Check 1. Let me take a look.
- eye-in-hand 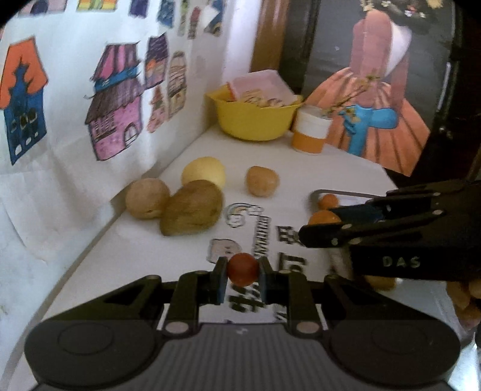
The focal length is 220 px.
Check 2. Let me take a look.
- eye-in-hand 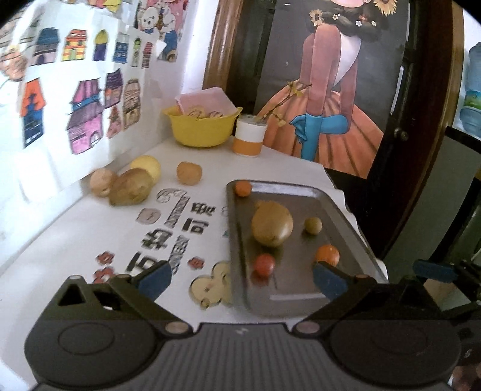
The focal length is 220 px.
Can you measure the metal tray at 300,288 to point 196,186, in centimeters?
approximately 26.1 cm
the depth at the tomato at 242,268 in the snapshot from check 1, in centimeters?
approximately 14.3 cm
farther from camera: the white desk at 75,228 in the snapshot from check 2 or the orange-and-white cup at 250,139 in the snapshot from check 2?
the orange-and-white cup
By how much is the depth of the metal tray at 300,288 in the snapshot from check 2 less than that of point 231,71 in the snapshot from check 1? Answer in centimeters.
29.0 cm
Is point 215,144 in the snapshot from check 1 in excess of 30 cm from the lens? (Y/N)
Y
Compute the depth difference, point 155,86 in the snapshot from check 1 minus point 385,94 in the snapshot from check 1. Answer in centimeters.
approximately -42.1 cm
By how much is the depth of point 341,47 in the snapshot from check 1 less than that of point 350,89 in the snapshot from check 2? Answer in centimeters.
17.7 cm
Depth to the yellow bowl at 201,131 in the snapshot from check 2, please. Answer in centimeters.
approximately 52.4 cm
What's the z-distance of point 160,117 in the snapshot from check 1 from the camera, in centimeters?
approximately 25.5 cm
